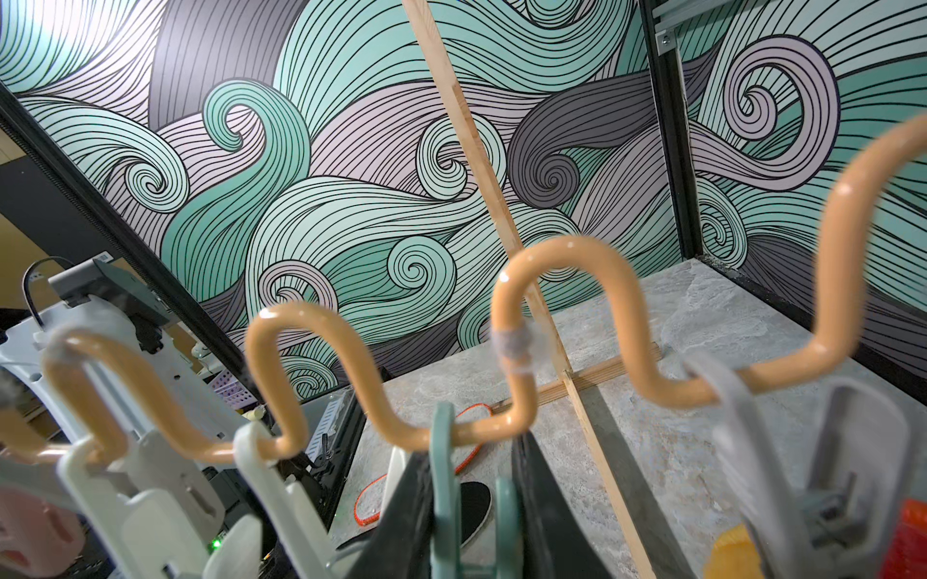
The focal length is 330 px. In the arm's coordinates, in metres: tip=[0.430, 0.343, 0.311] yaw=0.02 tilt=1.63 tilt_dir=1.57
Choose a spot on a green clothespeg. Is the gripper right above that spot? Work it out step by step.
Green clothespeg: at (445, 451)
Where the gripper would land: (473, 471)
Error right in the picture ~ 0.003 m
Error up in the picture ~ -0.011 m (measured parallel to the ground, though from here the point appears above the landing spot)
Picture right, in the arm's axes = (cos(yaw), sin(yaw)) = (cos(0.02), sin(0.02)) = (1.000, 0.020)
Picture up, in the arm's axes = (-sin(yaw), cos(yaw)) = (-0.020, 1.000)
Move = error right * picture right + error up * picture up = 0.003 * (1.000, 0.020) + (-0.011) * (-0.020, 1.000) = (0.003, -0.011) m
Target = tip + move = (0.430, 0.343) + (0.003, -0.011) = (0.433, 0.332) m
Length of the move = sqrt(0.003**2 + (-0.011)**2) = 0.011 m
Lined up (within 0.02 m)? 0.011 < 0.02, so yes
